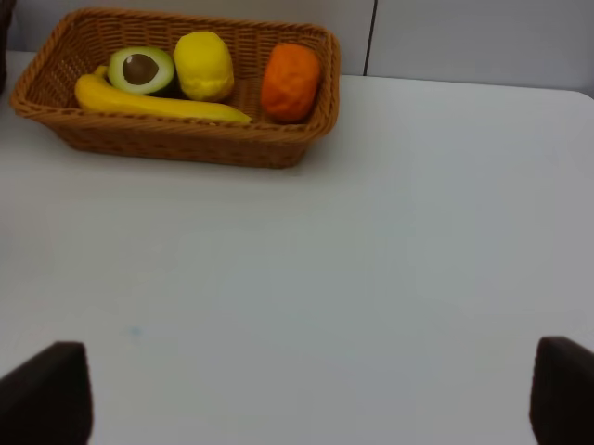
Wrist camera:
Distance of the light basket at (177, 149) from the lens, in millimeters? 535
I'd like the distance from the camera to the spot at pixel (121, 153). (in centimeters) 55.2
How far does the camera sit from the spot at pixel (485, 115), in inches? 25.1
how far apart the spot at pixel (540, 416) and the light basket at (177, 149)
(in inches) 18.2
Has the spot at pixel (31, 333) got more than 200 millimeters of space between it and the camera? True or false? True.
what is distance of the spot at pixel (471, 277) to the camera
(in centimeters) 47.6
